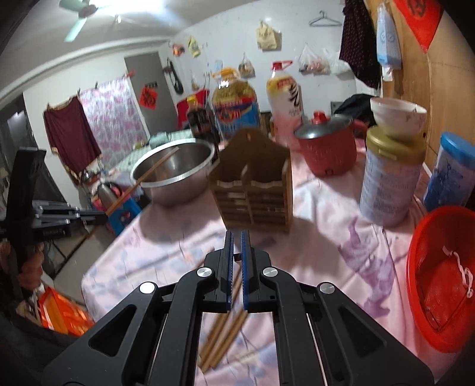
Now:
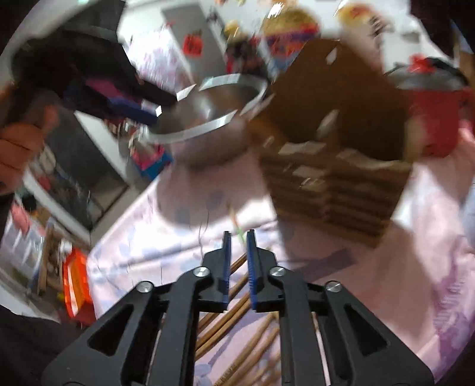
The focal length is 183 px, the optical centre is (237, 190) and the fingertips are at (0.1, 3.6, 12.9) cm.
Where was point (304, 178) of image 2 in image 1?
[236, 198]
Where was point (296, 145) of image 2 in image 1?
[229, 182]
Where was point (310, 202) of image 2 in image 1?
[243, 212]
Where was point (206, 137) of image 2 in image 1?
[177, 184]
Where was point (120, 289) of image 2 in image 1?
[121, 294]
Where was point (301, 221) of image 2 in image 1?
[242, 226]
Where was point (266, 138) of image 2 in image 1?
[216, 181]
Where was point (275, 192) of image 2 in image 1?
[224, 210]
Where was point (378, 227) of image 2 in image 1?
[283, 218]
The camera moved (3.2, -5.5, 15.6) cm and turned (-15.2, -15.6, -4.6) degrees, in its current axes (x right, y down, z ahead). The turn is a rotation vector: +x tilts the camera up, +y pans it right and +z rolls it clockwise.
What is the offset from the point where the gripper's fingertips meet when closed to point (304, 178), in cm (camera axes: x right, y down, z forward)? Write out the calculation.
Same point in image 1: (236, 198)
Lens distortion: small
Corrected for the turn = (236, 198) rotated by (15.2, 15.6, 4.6) degrees = (289, 150)
Parallax in y = 150 − 178 = -28 px
Pixels from centre = 150 − 190 = -40 px
Depth = (focal length × move down − pixels from centre × move ahead) / parallax = (183 × (-5.5) − (-40) × 15.6) / (-28) = (-1006.5 − (-624)) / (-28) = -382.5 / (-28) = 13.7 cm
Right of the camera = (x − centre x) × depth / focal length = (304 − 237) × 13.7 / 183 = 5.0 cm
Down from the camera = (y − centre y) × depth / focal length = (178 − 190) × 13.7 / 183 = -0.9 cm
Offset = (right, down, depth) − fingertips = (5.0, -0.9, 13.7) − (0.1, 3.6, 12.9) = (4.9, -4.5, 0.8) cm
Between the fingers? no
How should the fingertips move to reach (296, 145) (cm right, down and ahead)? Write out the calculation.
Same point in image 1: (229, 182)
Lens distortion: too large to triangulate
Depth by eye ≈ 12.8 cm
Right of the camera ≈ 4.4 cm
Down from the camera ≈ -3.4 cm
Offset = (right, down, depth) − fingertips = (4.4, -3.4, 12.8) − (0.1, 3.6, 12.9) = (4.3, -7.0, -0.1) cm
Between the fingers? no
